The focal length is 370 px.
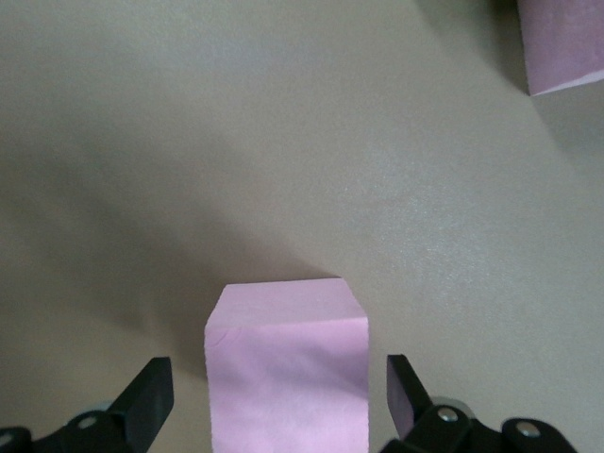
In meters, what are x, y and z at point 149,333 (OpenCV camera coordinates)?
(-0.080, 0.055, 0.188)

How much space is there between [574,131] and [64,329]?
286mm

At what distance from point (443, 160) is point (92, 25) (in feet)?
0.598

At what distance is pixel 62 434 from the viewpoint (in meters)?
0.098

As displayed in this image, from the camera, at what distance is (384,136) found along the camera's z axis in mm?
185

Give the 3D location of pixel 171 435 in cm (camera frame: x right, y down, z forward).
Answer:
(-7.2, 11.2, 19.6)

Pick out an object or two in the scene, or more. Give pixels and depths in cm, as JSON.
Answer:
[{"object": "pink block", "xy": [287, 377], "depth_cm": 13.5}]

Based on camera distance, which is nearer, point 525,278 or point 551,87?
point 551,87

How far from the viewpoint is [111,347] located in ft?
0.616

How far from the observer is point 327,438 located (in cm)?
13.9

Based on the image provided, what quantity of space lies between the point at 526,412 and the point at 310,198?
0.178 meters

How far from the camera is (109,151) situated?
176 millimetres

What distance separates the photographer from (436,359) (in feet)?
0.664

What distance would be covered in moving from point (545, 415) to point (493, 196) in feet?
0.442

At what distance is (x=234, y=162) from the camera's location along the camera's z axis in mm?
181

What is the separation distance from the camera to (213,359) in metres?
0.132

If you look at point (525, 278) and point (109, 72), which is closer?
point (109, 72)
